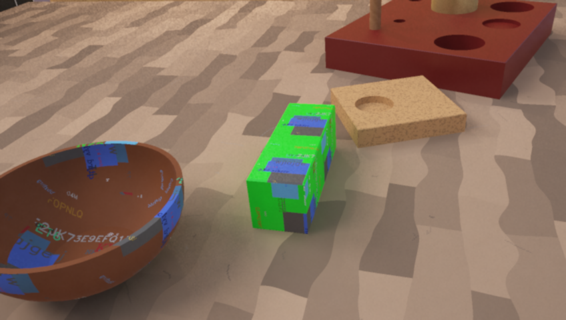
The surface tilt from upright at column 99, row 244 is 90°.
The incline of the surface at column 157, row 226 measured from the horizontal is 88°.
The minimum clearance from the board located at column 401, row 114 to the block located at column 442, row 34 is 1 cm.
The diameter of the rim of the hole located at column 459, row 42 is 4 cm.
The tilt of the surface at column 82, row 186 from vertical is 34°.
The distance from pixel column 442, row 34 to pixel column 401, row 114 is 13 cm.
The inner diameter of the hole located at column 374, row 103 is 3 cm.
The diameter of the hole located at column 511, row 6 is 4 cm.
